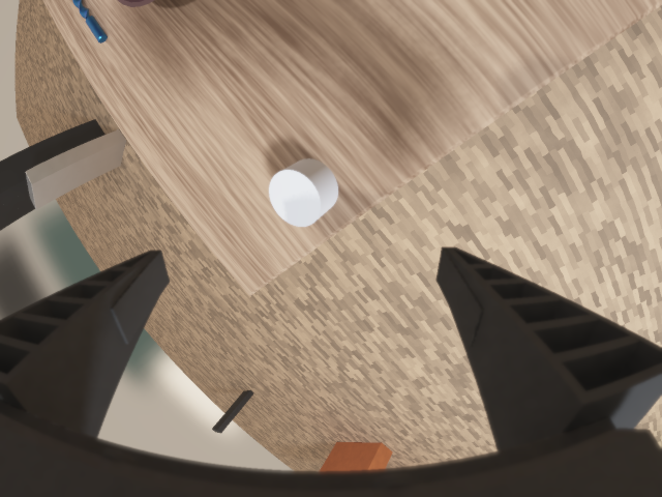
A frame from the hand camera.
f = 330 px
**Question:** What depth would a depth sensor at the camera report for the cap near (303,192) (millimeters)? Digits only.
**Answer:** 148

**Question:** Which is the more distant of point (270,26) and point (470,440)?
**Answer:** point (470,440)

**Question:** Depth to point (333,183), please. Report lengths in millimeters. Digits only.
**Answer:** 155

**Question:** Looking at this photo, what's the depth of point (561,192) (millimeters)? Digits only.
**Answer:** 862

